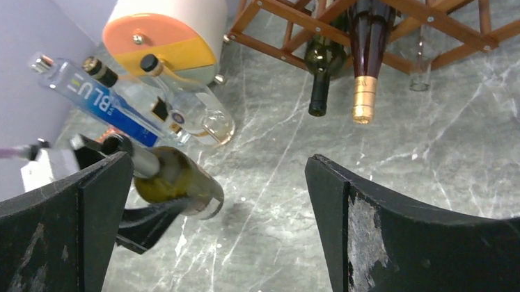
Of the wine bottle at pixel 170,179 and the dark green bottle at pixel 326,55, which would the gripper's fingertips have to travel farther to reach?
the dark green bottle
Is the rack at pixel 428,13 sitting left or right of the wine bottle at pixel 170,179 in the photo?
right
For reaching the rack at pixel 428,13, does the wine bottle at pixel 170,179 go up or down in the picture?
up
